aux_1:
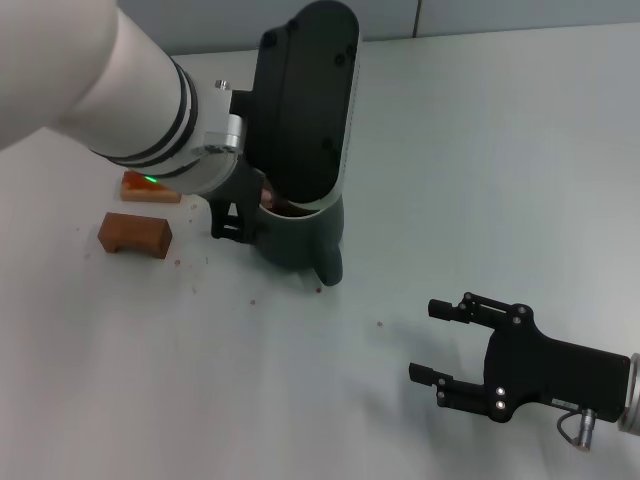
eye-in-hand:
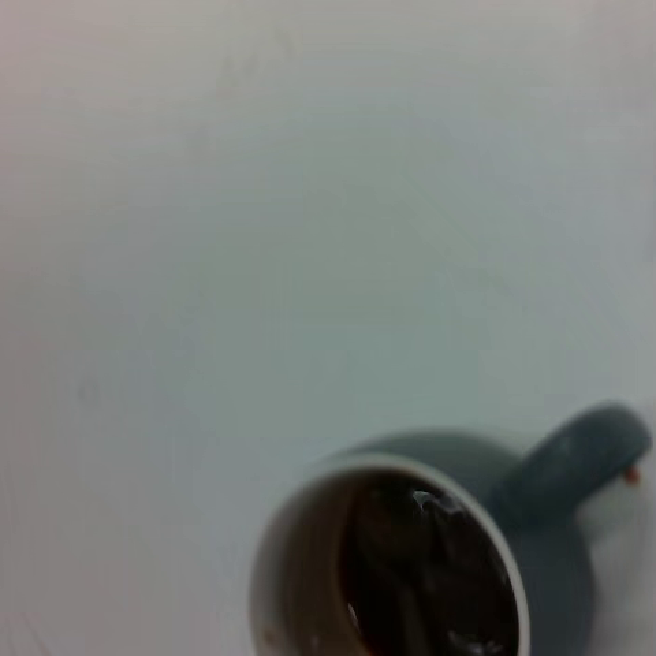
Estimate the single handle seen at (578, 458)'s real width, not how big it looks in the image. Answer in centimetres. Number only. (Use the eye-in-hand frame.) 1.9
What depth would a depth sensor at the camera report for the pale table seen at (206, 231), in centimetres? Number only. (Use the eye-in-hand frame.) 34.9
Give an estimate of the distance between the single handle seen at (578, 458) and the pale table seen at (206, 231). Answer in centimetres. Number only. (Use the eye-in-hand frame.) 18.8
